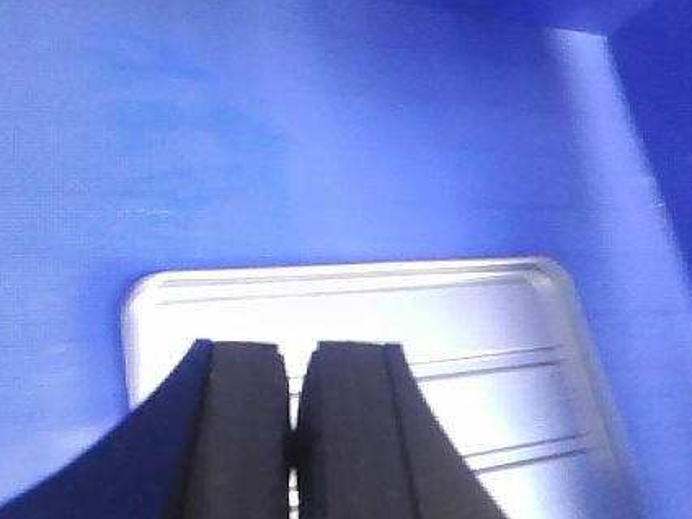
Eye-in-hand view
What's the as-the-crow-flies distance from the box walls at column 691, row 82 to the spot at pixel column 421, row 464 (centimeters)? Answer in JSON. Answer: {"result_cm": 45.7}
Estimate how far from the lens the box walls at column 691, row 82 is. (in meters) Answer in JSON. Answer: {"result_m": 0.482}
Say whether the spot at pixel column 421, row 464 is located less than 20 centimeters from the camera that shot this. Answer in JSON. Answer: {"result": true}
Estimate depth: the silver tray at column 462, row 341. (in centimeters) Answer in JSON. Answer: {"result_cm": 38.6}
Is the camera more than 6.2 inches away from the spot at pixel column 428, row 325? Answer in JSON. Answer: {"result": true}
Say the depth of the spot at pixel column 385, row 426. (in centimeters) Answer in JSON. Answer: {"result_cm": 9.0}
